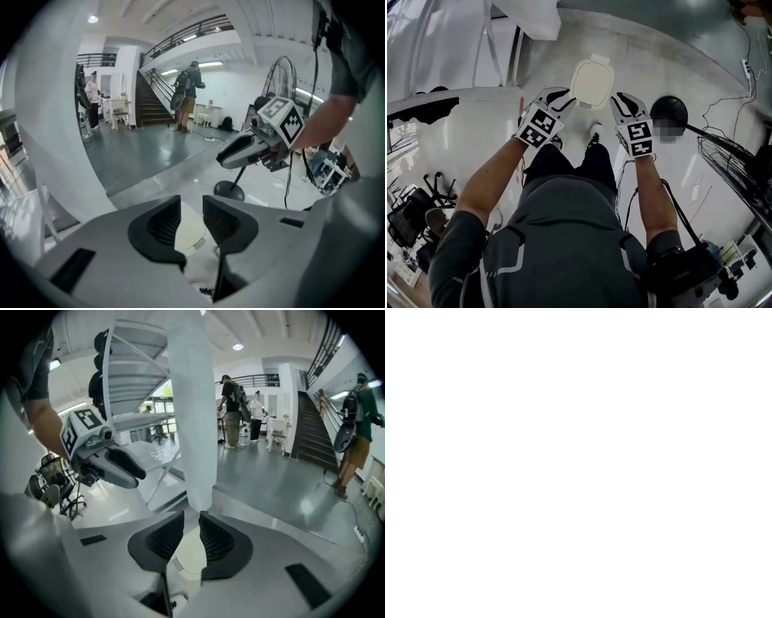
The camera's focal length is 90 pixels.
Q1. Answer this for the image: the spot at pixel (216, 135) closer to the camera than the cream lid seen at (191, 234)?
Options: No | Yes
A1. No

Q2. I want to know how far the spot at pixel (170, 175) is from the camera.
Options: 208 centimetres | 144 centimetres | 100 centimetres | 300 centimetres
A2. 100 centimetres

Q3. The spot at pixel (212, 87) or the spot at pixel (191, 157): which one is nearer the camera?
Options: the spot at pixel (191, 157) | the spot at pixel (212, 87)
A3. the spot at pixel (191, 157)

Q4. Tell me the distance between the spot at pixel (216, 135) and the cream lid seen at (191, 234).
Options: 218 centimetres | 884 centimetres | 108 centimetres | 439 centimetres
A4. 218 centimetres

Q5. From the camera's point of view, which is nearer: the spot at pixel (113, 138) or the spot at pixel (166, 93)?
Options: the spot at pixel (166, 93) | the spot at pixel (113, 138)
A5. the spot at pixel (113, 138)

Q6. Can you estimate how far the spot at pixel (191, 157) is from the spot at pixel (170, 175)?
Options: 61 centimetres | 101 centimetres | 36 centimetres | 22 centimetres
A6. 36 centimetres

Q7. Looking at this photo, what's the depth of the spot at pixel (169, 144)?
Options: 15 centimetres | 32 centimetres | 148 centimetres | 68 centimetres
A7. 148 centimetres

